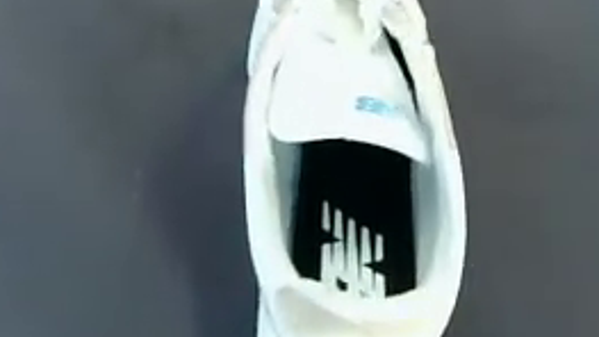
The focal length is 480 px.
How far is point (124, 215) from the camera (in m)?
0.258
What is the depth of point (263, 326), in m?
0.232
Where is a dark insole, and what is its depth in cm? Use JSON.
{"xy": [354, 231], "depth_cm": 22.1}
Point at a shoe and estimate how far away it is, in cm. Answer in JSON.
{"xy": [354, 167], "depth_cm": 22.7}
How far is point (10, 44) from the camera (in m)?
0.294
